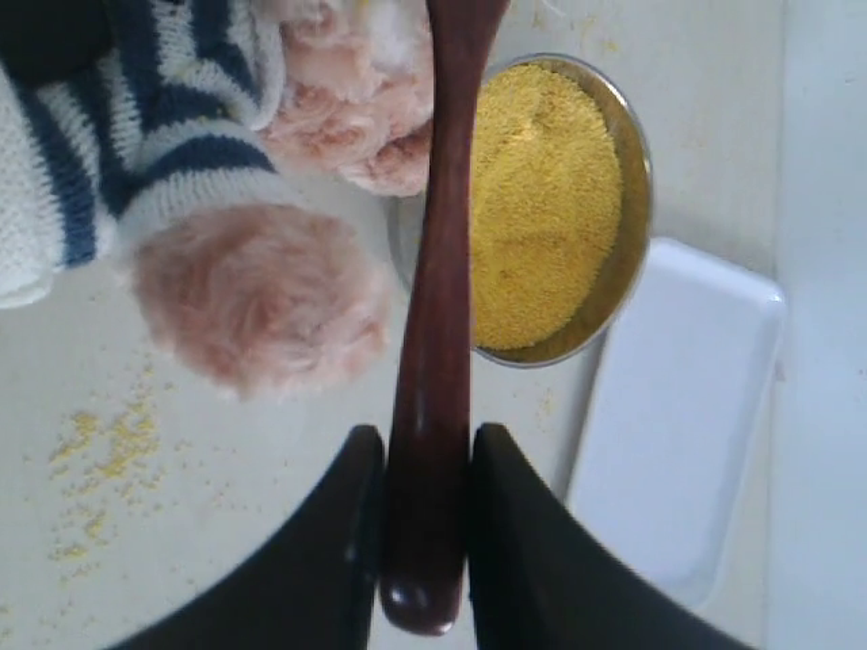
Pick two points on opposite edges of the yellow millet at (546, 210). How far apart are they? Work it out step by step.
True size ≈ 12.7 cm
Edges: (546, 69), (546, 337)
Size in pixels = 337 − 69 = 268 px
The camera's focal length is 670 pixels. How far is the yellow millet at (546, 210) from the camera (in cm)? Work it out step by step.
Depth = focal length × true size / size in pixels = 670 × 12.7 / 268 = 31.8 cm
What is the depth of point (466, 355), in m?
0.109
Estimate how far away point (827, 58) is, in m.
0.471
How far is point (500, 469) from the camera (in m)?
0.099
